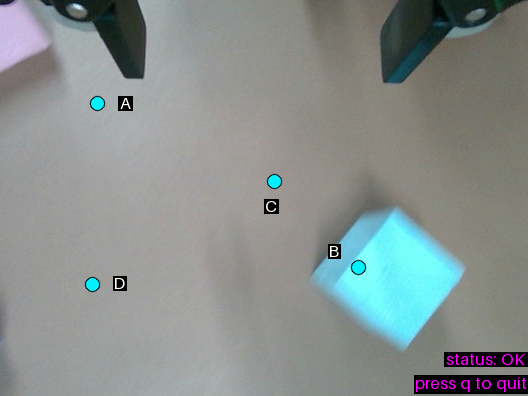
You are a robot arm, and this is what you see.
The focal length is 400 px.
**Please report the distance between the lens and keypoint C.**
approximately 31.1 cm

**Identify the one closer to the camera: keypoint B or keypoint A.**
keypoint B

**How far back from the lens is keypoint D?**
approximately 28.5 cm

